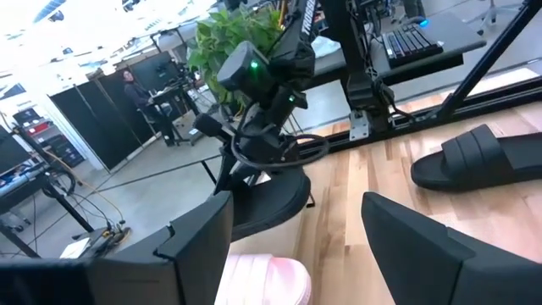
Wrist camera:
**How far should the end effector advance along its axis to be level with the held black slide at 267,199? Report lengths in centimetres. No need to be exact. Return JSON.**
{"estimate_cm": 26}

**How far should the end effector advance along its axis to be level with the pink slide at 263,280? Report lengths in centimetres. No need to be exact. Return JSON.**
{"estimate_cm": 20}

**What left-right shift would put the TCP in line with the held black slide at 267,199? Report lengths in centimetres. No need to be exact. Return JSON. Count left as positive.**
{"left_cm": 2}

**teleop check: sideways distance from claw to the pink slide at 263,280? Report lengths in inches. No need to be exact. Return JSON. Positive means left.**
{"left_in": 1}

